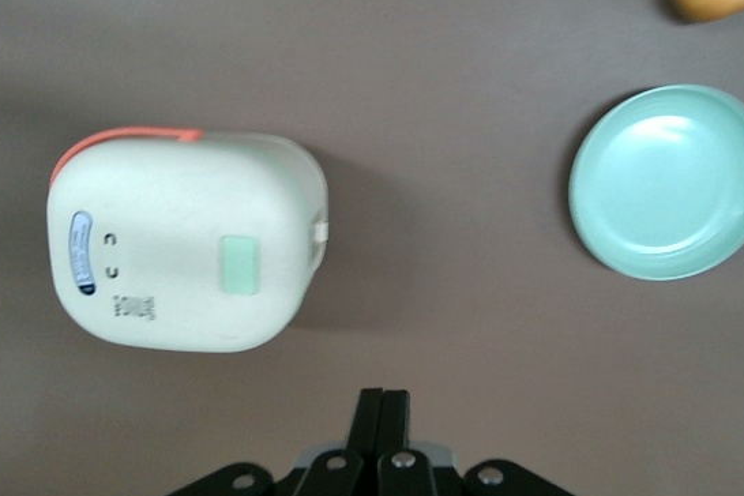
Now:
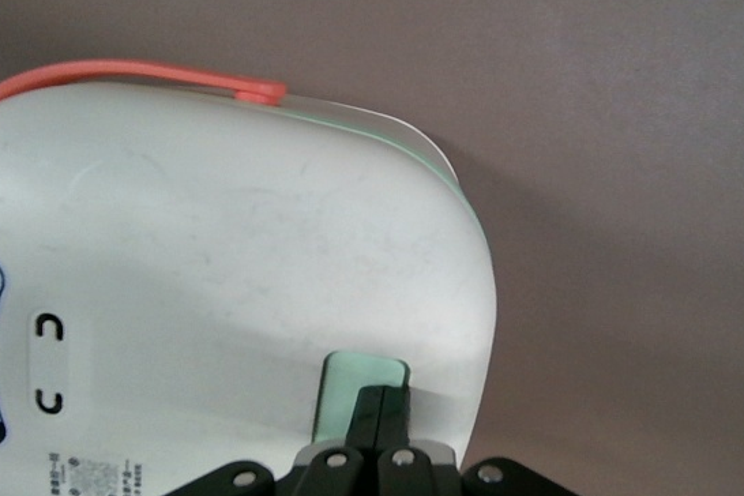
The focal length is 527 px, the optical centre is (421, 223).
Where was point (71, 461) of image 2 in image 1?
[123, 298]
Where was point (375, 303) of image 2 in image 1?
[237, 213]
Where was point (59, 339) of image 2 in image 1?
[114, 244]
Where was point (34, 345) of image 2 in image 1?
[104, 247]
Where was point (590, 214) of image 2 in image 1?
[409, 182]
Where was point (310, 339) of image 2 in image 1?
[213, 231]
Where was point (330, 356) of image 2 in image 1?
[222, 238]
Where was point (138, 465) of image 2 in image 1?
[151, 297]
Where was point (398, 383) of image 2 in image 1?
[252, 247]
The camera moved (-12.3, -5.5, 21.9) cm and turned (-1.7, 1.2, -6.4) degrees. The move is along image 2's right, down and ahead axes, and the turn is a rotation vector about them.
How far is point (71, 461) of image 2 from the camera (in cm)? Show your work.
Match in image 1: (123, 298)
Lens distortion: small
Without the rotation = (123, 298) rotated by (1.7, -1.2, 6.4) degrees = (103, 248)
Disparity in y = 248 - 461 = -213 px
Pixels from centre = 248 - 223 = 25 px
Depth = (focal length * move down - pixels from centre * move ahead) / disparity = (527 * (-5.5) - 25 * 21.9) / (-213) = (-2898.5 - 547.5) / (-213) = -3446 / (-213) = 16.2 cm
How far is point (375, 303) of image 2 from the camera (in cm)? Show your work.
Match in image 1: (237, 213)
Lens distortion: small
Without the rotation = (237, 213) rotated by (1.7, -1.2, 6.4) degrees = (227, 176)
Disparity in x = 227 - 375 = -148 px
Pixels from centre = 227 - 421 = -194 px
Depth = (focal length * move right - pixels from centre * move ahead) / disparity = (527 * (-12.3) - (-194) * 21.9) / (-148) = (-6482.1 - (-4248.6)) / (-148) = -2233.5 / (-148) = 15.1 cm
